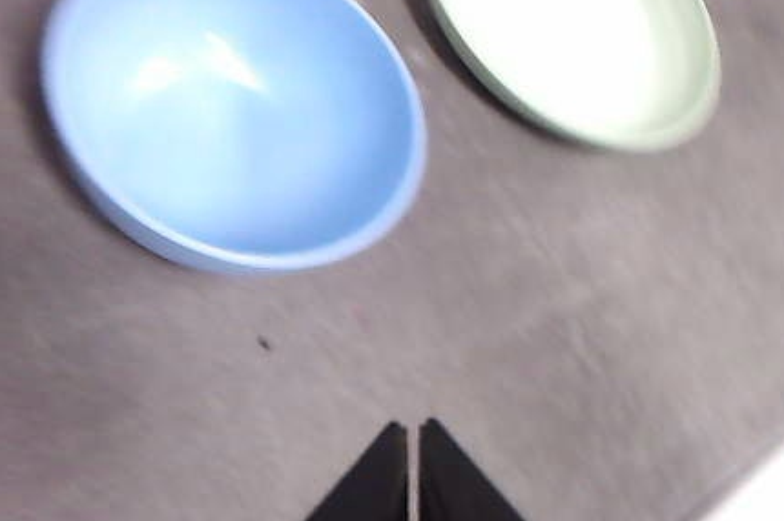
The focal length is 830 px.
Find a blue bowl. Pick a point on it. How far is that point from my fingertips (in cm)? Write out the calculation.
Where the fingertips would meet: pixel (421, 445), depth: about 12.3 cm
Blue bowl: pixel (237, 110), depth: about 34.7 cm
Forward = object depth - fingertip depth = 34.7 - 12.3 = 22.4 cm
Right of the fingertips: about -7.5 cm
Down from the fingertips: about -8.7 cm
Total distance = sqrt(forward^2 + right^2 + down^2) = sqrt(22.4^2 + (-7.5)^2 + (-8.7)^2) = 25.2 cm
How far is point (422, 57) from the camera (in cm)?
42.2
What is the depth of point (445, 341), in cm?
36.0
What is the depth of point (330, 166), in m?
0.343
